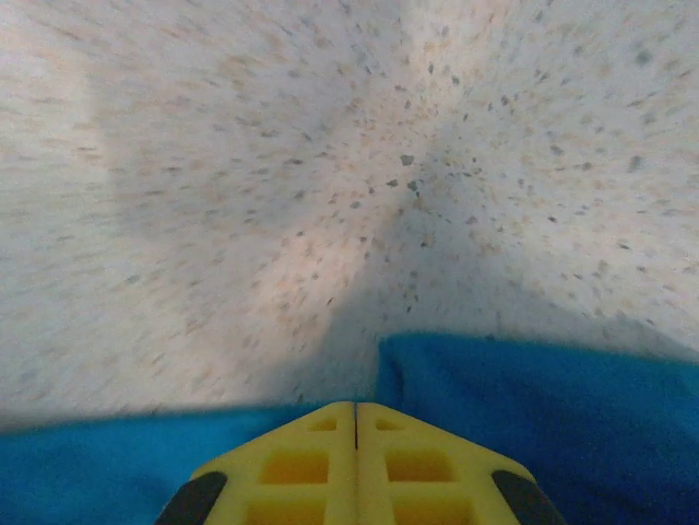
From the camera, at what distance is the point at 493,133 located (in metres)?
0.138

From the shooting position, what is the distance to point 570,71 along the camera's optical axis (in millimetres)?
133

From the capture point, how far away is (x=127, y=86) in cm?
15.2

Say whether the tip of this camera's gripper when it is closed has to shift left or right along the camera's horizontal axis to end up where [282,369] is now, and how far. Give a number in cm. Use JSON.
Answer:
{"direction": "left", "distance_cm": 2.6}

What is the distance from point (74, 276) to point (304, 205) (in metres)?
0.094

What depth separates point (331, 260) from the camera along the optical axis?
149mm

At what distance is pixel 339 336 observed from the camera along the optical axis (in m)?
0.151

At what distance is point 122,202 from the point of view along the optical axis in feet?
0.514

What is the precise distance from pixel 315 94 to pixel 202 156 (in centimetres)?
4.5

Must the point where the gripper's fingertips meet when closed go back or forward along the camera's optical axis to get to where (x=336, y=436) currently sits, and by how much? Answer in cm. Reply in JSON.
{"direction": "back", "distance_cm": 1.9}

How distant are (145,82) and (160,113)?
1.2cm

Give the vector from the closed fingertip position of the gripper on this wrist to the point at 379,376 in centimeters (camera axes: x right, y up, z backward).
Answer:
(0.9, -0.4, -5.7)

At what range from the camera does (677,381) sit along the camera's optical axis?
12.8cm

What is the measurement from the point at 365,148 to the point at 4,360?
6.52 inches

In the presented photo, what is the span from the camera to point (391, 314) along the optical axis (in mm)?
148

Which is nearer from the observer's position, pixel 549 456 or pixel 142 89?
pixel 549 456

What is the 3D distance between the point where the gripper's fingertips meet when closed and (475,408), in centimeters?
5.7

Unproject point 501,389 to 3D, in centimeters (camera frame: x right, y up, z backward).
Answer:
(4.7, -3.8, -13.3)

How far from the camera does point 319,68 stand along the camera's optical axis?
5.63 inches

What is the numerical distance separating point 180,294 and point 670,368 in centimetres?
16.5

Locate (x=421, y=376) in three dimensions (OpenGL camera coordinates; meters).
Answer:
(0.022, -0.035, -0.136)

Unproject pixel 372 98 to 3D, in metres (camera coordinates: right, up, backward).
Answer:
(0.007, 0.056, -0.142)

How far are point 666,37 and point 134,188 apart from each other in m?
0.182

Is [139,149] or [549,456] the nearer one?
[549,456]
